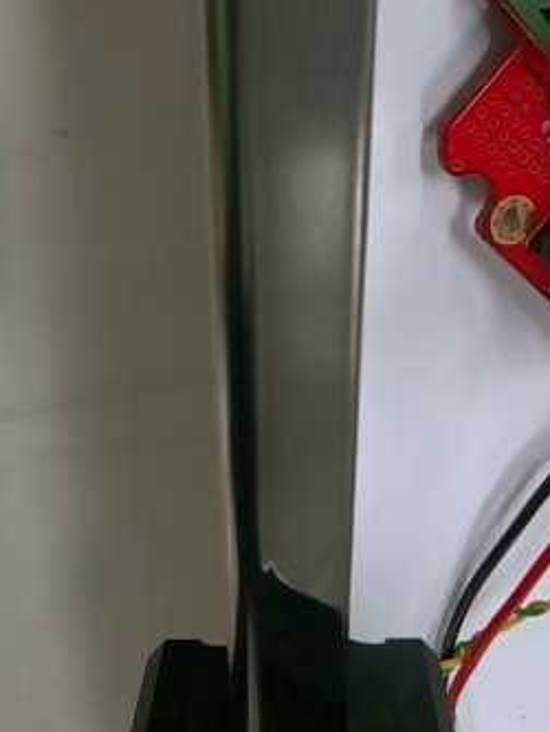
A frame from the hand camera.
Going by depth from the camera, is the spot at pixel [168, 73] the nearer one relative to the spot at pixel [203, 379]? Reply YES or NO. YES
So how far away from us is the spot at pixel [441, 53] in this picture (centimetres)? approximately 13 centimeters
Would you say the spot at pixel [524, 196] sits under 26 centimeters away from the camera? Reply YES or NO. YES
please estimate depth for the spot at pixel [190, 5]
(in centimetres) approximately 11 centimeters
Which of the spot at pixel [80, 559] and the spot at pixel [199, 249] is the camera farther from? the spot at pixel [80, 559]
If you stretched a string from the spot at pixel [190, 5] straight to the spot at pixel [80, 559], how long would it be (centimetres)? approximately 9 centimeters
